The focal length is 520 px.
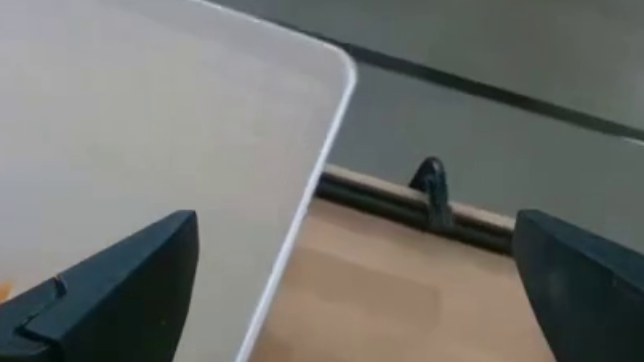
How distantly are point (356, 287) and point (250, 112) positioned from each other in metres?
0.190

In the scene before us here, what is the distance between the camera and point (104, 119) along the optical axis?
1.480ft

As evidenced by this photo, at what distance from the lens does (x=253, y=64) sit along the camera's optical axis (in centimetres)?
34.7

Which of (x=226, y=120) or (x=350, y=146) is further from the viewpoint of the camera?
(x=350, y=146)

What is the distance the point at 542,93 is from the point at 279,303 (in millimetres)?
1828

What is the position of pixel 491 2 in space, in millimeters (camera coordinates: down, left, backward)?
(-791, -747, -2260)

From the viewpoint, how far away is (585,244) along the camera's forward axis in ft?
0.290

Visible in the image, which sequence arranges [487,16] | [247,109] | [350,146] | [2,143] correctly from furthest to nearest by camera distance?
1. [487,16]
2. [350,146]
3. [2,143]
4. [247,109]

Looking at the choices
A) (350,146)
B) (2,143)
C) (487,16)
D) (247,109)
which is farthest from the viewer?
(487,16)

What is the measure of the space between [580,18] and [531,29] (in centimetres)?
28.8

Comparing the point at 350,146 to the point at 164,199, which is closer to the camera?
the point at 164,199

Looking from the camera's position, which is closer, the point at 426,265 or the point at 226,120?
the point at 226,120

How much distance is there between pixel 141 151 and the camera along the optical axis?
46.8 centimetres

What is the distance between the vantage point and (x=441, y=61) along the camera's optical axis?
2015mm

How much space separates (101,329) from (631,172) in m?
2.096

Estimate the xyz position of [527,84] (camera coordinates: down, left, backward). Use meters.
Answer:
(-0.379, -0.801, -2.008)

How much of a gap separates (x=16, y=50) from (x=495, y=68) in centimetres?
190.7

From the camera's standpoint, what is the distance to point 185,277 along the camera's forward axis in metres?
0.097

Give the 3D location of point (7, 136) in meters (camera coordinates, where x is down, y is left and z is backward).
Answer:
(-0.040, 0.283, -0.465)

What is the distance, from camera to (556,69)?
207.6 centimetres

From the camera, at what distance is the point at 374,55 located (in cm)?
198.8

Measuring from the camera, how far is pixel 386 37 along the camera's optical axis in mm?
2048

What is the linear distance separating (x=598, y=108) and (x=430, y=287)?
1.824m
